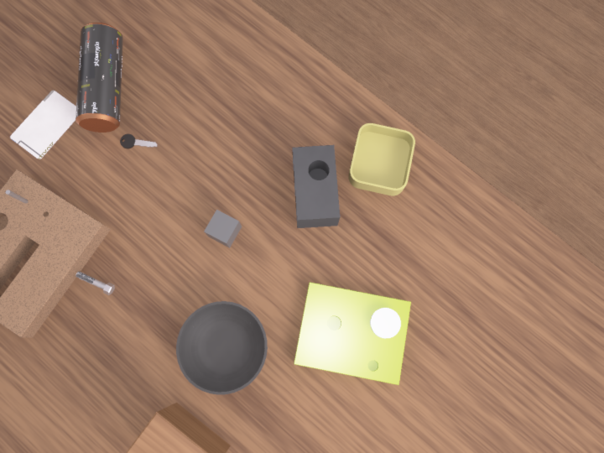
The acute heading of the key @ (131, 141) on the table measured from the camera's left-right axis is 0 degrees.
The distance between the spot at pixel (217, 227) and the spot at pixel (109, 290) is 15.4 cm.
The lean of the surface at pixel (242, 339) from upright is 88 degrees.
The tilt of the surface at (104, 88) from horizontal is 34 degrees.
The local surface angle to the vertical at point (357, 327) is 90 degrees.
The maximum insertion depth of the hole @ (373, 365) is 0.5 cm.
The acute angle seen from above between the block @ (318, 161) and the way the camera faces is 5 degrees.
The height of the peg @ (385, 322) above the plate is 0.8 cm.
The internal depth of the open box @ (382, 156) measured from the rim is 2.2 cm.
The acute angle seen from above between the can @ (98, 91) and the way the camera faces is 4 degrees.
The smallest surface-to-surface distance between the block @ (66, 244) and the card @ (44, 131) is 2.6 cm.
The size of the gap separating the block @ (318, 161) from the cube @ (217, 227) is 7.1 cm.
